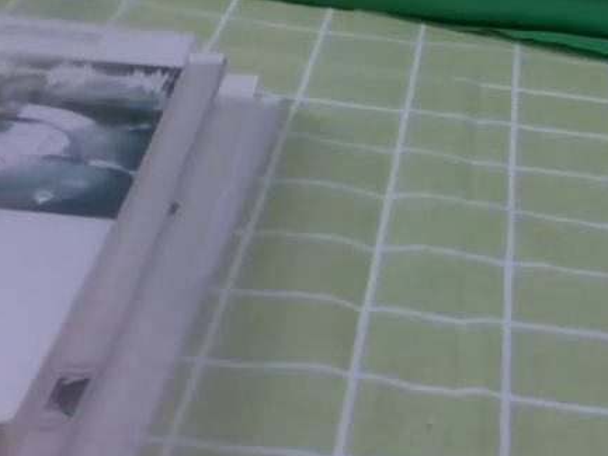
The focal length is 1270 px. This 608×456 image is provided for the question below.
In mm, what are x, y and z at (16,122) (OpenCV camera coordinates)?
(-93, -34, 434)

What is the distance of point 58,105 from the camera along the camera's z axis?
446 millimetres

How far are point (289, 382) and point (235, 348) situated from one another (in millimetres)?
23

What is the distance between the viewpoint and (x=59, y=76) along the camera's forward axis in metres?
0.464

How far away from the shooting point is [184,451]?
0.357 metres

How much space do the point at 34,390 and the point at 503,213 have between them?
8.41 inches

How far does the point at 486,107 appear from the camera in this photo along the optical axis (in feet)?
1.805

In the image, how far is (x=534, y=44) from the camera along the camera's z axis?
61.1 centimetres

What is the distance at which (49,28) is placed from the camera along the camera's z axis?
0.496 meters

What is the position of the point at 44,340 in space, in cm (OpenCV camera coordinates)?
(-6.7, 2.9, 33.8)

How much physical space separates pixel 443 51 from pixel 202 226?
0.207 metres

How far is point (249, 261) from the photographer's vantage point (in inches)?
17.28

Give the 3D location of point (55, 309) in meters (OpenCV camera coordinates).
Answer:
(-0.066, 0.022, 0.350)

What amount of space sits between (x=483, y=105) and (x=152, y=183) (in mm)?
192

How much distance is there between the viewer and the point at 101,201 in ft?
1.303

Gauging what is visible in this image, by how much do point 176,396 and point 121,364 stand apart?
0.020 m

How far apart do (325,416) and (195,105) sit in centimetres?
13.5

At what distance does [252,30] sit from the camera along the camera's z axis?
1.989 ft
